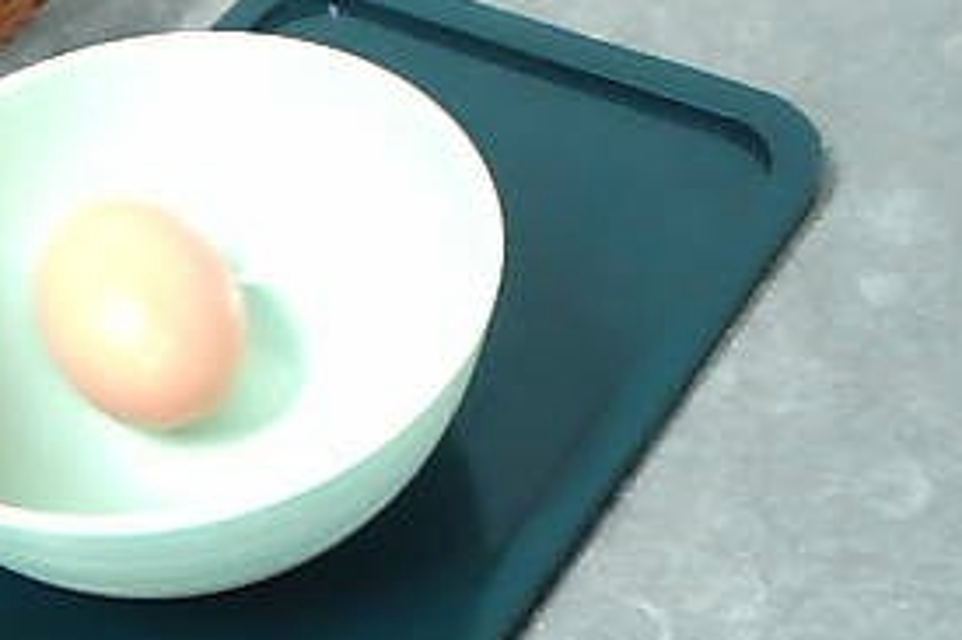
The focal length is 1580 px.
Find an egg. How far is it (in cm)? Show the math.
Location: (141, 316)
Edges: (56, 229), (225, 398)
Size in pixels = √((225 - 56)² + (398 - 229)²) = 239 px
Actual size ≈ 5.4 cm
Depth = focal length × actual size / size in pixels = 1580 × 5.4 / 239 = 35.7 cm
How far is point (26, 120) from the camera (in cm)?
33.6
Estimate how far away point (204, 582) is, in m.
0.288
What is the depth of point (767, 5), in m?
0.416
